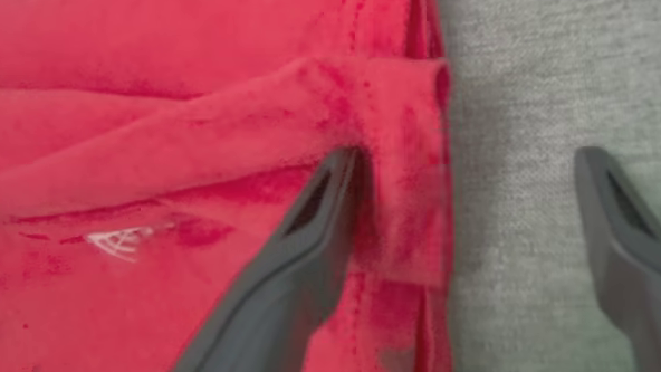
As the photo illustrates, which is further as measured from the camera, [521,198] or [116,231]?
[116,231]

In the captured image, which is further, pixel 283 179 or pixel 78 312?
pixel 78 312

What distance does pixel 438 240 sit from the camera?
103mm

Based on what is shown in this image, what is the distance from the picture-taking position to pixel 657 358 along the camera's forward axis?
0.224 feet

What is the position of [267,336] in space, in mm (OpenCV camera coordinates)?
(-8, 19, 76)

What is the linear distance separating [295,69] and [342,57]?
0.034 ft

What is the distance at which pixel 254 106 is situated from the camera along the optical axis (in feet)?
0.387

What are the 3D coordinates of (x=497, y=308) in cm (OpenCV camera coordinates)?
(3.3, 2.5, 10.8)

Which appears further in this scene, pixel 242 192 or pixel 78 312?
pixel 78 312

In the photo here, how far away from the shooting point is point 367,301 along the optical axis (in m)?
0.114

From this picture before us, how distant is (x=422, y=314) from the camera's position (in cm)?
11.0

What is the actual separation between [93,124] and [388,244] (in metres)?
0.087

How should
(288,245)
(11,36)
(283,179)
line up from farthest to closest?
(11,36) > (283,179) > (288,245)

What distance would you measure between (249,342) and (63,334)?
0.109 m

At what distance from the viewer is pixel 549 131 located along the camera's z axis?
0.103 m

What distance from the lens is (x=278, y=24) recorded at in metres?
0.128

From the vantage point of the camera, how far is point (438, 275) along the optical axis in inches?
4.11

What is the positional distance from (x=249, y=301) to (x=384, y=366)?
45 mm

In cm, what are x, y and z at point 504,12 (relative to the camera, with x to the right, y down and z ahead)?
(3.6, -3.7, 10.9)

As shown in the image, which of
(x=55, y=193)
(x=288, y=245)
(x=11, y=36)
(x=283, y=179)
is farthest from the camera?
(x=11, y=36)

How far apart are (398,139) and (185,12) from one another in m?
0.074

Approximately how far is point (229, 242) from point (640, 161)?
0.307 ft

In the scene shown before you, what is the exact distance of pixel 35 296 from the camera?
0.561 ft
